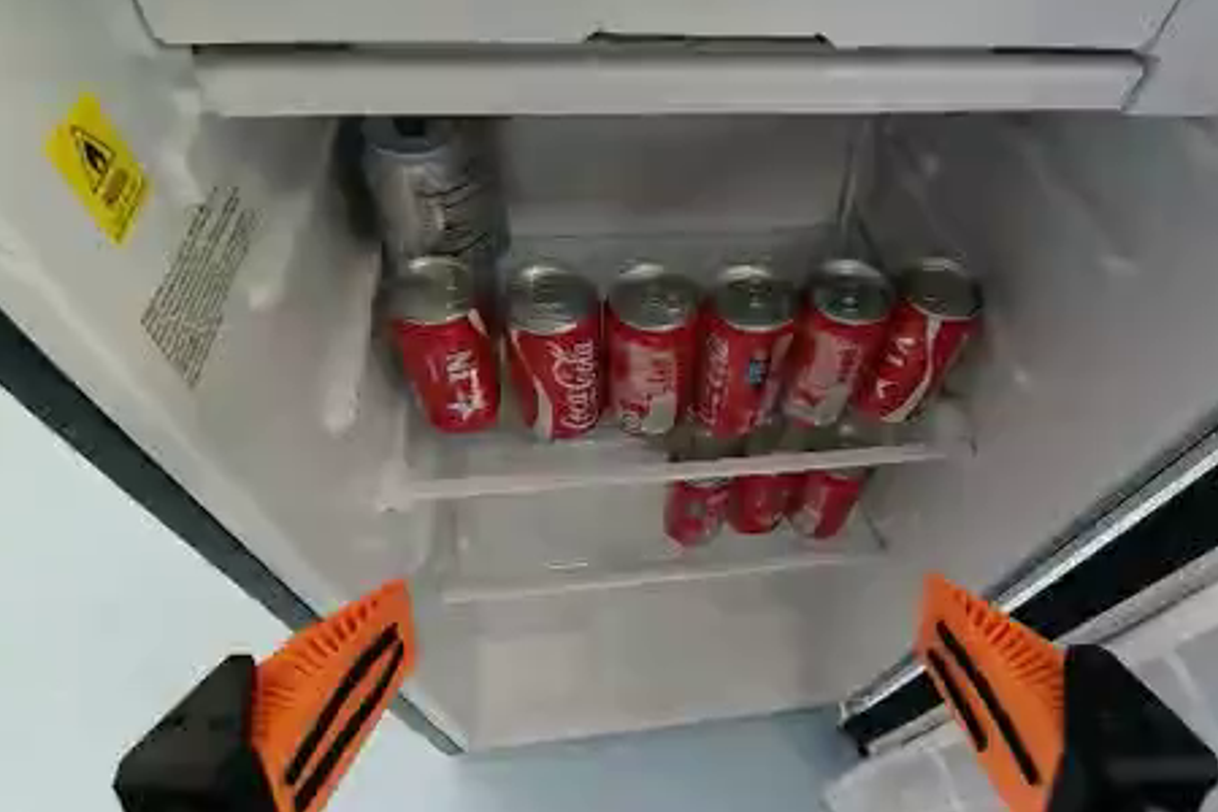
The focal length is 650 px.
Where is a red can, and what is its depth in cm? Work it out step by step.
Pixel: (439, 331)
Endpoints: (417, 257), (472, 430)
Apparent size = sqrt((472 - 417)^2 + (430 - 257)^2) = 182 px
Real size ≈ 10.7 cm
Depth = focal length * real size / apparent size = 650 * 10.7 / 182 = 38.2 cm
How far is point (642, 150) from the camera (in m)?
0.531
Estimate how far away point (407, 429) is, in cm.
41.9
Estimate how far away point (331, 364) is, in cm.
32.7
